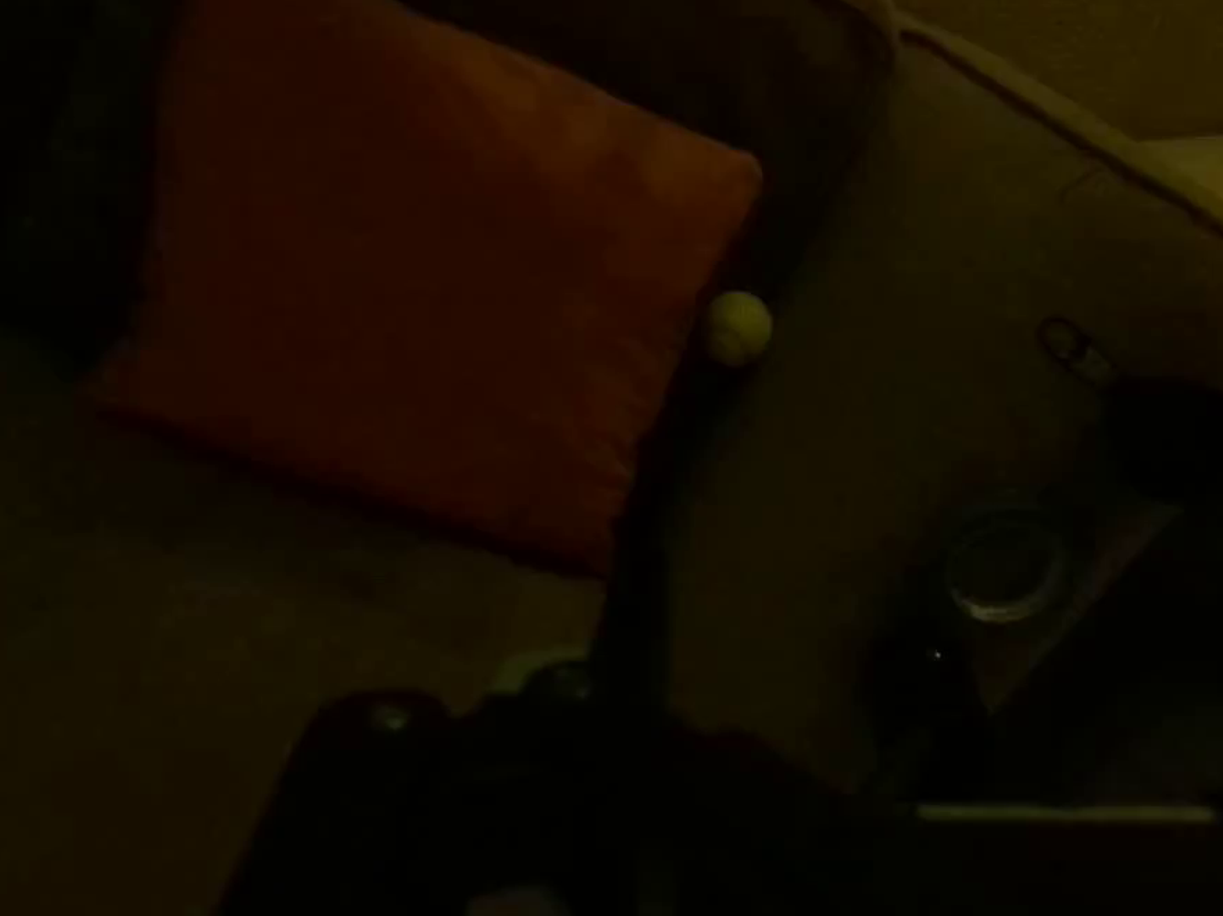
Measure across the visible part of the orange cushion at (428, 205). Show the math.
Actual span ≈ 34.9 cm
Endpoints: (323, 481), (490, 43)
Span in pixels = √((490 - 323)² + (481 - 43)²) = 469 px
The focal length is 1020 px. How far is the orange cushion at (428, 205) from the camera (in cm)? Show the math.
Depth = focal length × actual span / span in pixels = 1020 × 34.9 / 469 = 75.9 cm
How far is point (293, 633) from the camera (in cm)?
74.4
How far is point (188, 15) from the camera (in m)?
0.652
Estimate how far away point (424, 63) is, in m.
0.674
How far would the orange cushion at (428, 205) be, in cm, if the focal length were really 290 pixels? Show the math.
Depth = focal length × actual span / span in pixels = 290 × 34.9 / 469 = 21.6 cm
